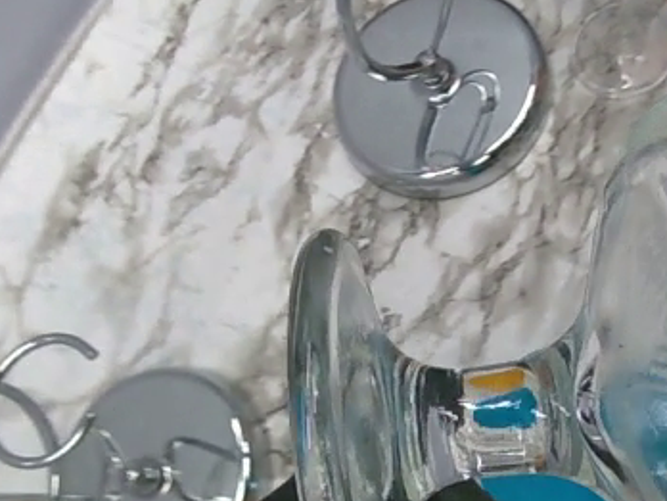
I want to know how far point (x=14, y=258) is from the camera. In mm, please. around 606mm
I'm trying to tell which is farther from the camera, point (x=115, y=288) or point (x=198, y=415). point (x=115, y=288)
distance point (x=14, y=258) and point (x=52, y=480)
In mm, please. around 184mm
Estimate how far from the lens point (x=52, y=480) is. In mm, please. around 508mm
